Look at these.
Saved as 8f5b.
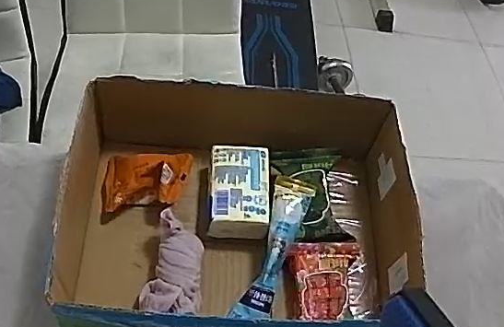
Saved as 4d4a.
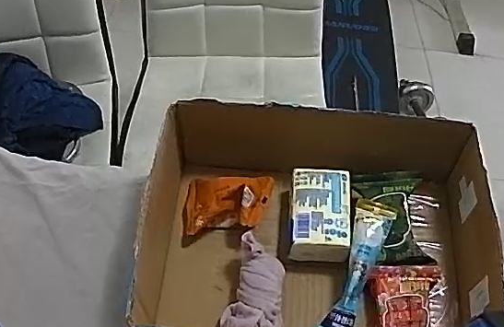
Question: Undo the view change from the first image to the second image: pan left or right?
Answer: right

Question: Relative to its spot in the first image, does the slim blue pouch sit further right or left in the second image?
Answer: right

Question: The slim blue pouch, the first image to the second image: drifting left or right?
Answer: right

